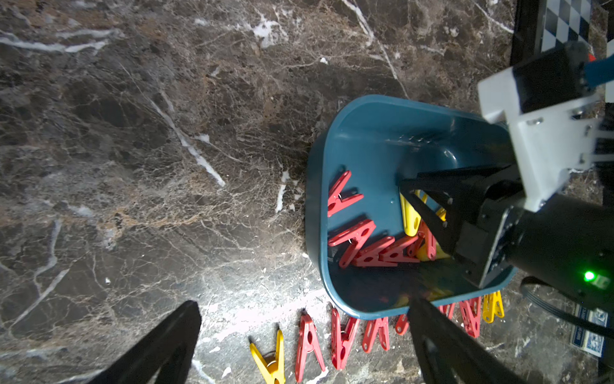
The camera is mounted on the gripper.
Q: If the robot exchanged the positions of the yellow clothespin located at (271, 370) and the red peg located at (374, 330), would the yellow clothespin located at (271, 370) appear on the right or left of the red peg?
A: right
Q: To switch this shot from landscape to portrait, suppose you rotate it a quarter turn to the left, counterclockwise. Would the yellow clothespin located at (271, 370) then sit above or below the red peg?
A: below
